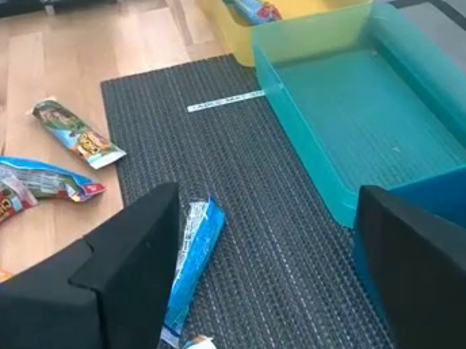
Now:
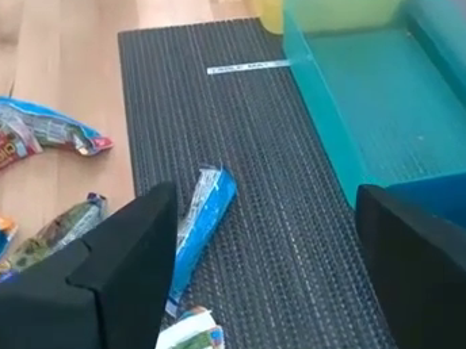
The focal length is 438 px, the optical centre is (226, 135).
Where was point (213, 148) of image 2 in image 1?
[200, 181]
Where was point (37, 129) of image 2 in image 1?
[30, 182]
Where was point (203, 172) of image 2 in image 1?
[193, 205]
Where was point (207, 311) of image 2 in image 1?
[209, 339]
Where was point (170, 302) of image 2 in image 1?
[169, 332]
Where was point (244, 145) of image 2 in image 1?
[229, 175]
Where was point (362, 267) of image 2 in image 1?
[353, 278]
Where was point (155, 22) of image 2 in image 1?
[134, 68]
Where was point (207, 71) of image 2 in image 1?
[188, 109]
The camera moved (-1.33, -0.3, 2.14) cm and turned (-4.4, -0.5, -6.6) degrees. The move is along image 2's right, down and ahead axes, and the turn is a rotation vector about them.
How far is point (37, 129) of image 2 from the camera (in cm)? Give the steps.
In image 1: (30, 182)
Lens distortion: small
Corrected for the turn = (30, 182) rotated by (4.4, 0.5, 6.6) degrees = (33, 126)
Shift in x = 33 − 37 = -4 px, too small to triangulate
Estimated depth ≈ 41.3 cm
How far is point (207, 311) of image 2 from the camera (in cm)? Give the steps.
In image 1: (209, 339)
Lens distortion: small
Corrected for the turn = (209, 339) rotated by (4.4, 0.5, 6.6) degrees = (193, 296)
Shift in y = 296 − 311 = -15 px
Pixels from centre = 296 − 135 = 161 px
Depth = (focal length × move down − pixels from centre × move ahead) / shift = (438 × (-0.3) − 161 × 2.14) / (-15) = (-131.4 − 344.54) / (-15) = -475.94 / (-15) = 31.7 cm
